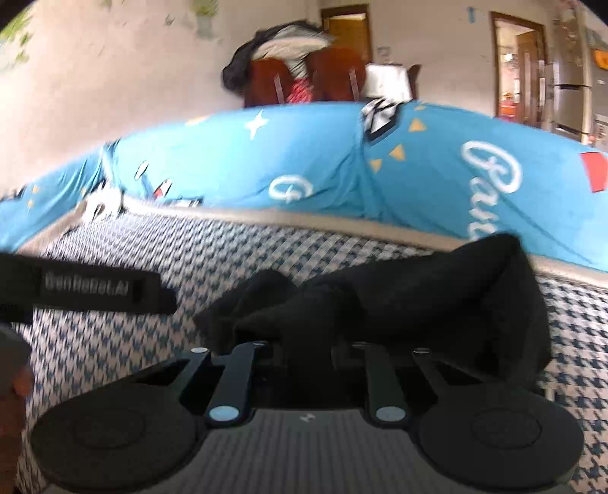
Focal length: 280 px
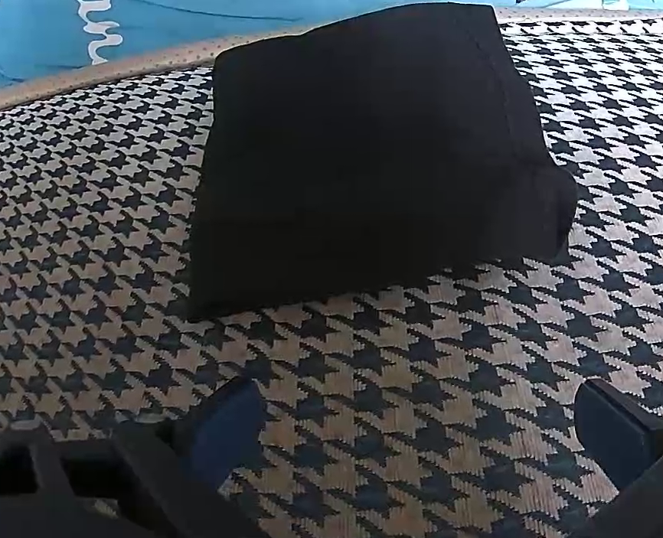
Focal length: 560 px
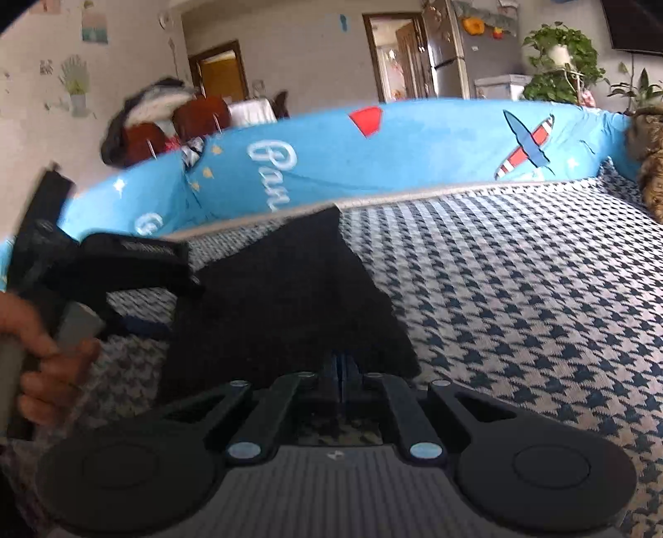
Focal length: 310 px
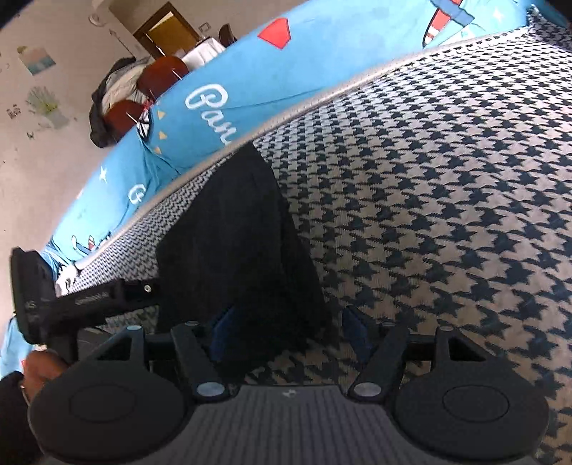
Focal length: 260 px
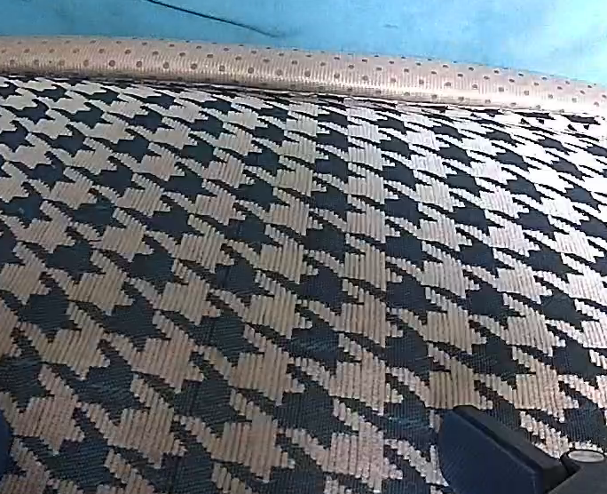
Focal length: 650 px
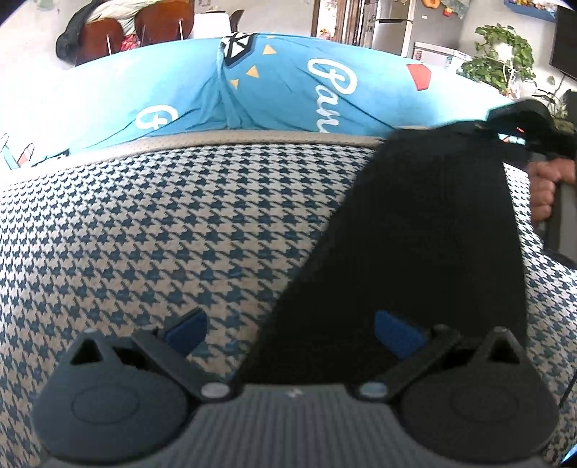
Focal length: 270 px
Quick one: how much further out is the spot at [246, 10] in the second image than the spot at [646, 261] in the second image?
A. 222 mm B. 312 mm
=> A
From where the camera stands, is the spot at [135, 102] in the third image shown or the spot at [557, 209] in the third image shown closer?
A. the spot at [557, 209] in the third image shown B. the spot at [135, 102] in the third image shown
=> A
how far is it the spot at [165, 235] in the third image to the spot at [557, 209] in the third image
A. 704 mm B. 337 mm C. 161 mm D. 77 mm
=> A
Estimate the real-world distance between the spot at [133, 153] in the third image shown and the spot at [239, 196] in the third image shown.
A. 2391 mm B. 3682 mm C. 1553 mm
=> C
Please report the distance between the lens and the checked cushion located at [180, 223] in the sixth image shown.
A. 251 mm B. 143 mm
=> A
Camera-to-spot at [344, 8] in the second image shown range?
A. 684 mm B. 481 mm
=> B
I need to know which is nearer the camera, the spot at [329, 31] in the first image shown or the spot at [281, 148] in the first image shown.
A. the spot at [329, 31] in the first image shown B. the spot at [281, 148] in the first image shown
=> B
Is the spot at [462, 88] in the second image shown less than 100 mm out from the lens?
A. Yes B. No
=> B
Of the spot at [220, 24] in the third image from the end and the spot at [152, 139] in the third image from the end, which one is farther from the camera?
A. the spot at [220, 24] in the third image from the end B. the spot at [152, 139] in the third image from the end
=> A
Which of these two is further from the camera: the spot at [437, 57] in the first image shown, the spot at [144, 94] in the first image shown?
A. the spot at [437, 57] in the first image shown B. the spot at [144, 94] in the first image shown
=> A
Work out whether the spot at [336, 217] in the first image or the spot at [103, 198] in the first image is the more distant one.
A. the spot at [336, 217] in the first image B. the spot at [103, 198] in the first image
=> B
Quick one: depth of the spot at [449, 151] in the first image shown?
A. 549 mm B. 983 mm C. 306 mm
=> C
